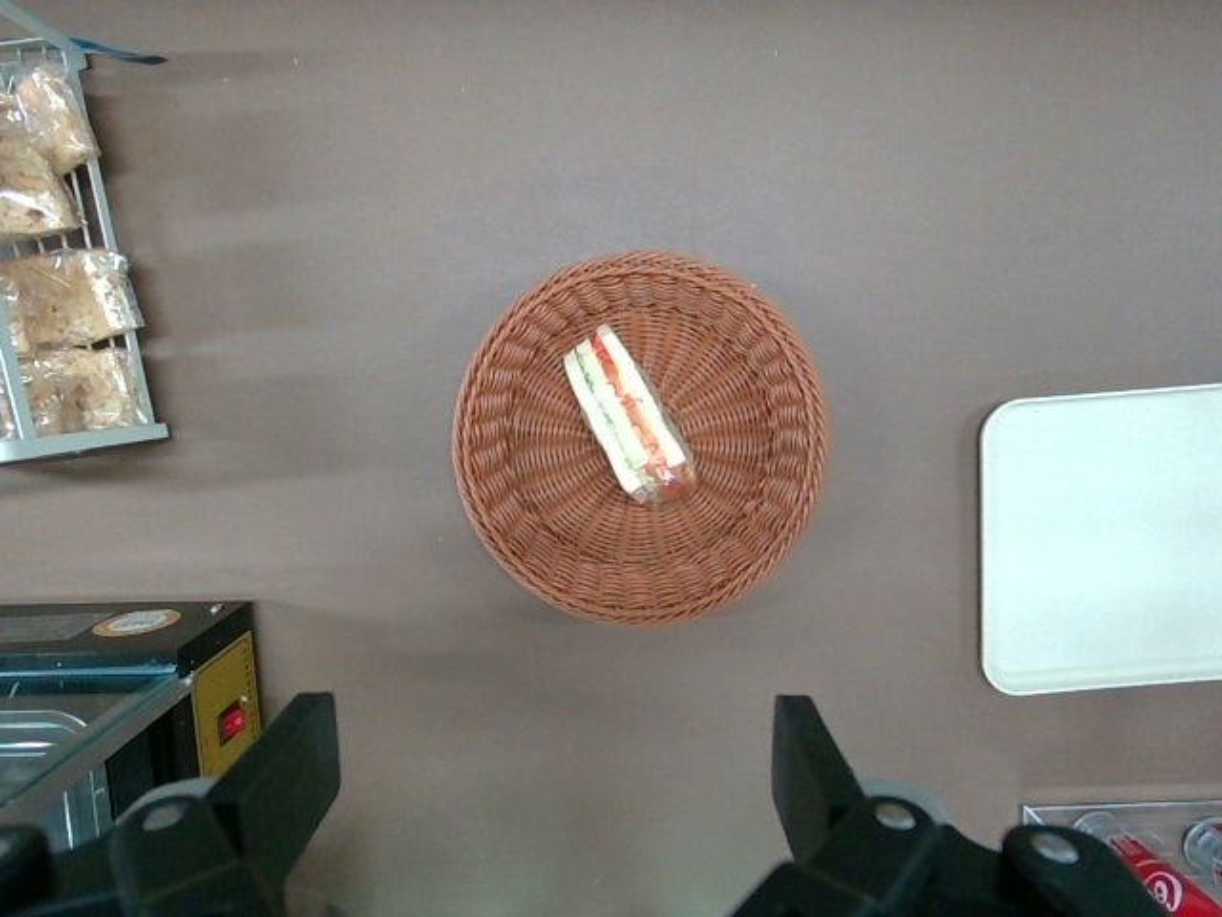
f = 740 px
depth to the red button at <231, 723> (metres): 0.600
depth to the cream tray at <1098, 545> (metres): 0.644
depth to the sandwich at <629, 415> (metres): 0.526
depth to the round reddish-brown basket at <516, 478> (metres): 0.621
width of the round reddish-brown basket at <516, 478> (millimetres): 291
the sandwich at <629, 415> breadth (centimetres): 5.0
